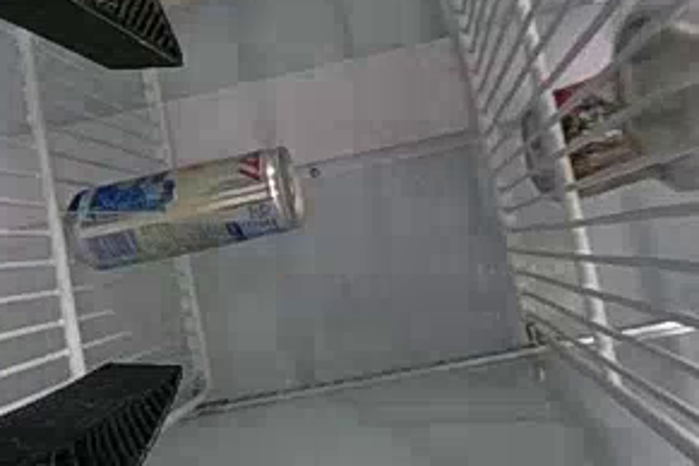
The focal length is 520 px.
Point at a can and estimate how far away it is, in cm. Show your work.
Pixel: (202, 207)
Edges: (174, 171), (192, 251)
Apparent size = sqrt((192 - 174)**2 + (251 - 171)**2) = 82 px
True size ~ 4.8 cm
Depth = focal length * true size / apparent size = 520 * 4.8 / 82 = 30.4 cm
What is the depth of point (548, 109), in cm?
26.4
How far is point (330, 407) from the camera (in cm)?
37.8
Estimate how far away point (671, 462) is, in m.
0.201
